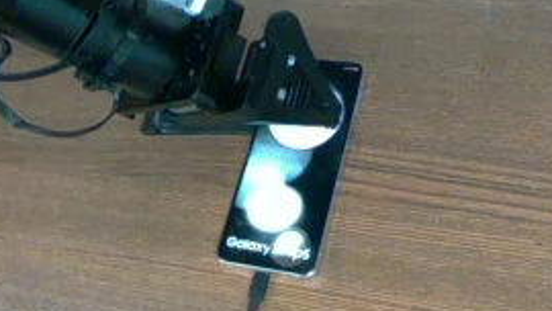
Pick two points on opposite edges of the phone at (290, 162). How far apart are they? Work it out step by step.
Real span ≈ 6.7 cm
Edge pixels: (251, 153), (338, 175)
Span in pixels = √((338 − 251)² + (175 − 153)²) = 90 px
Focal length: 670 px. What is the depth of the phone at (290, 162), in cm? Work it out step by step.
Depth = focal length × real span / span in pixels = 670 × 6.7 / 90 = 49.9 cm
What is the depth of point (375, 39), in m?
0.52
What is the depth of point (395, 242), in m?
0.44
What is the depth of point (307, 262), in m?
0.44
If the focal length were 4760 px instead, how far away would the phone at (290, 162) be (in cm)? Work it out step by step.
Depth = focal length × real span / span in pixels = 4760 × 6.7 / 90 = 354.4 cm
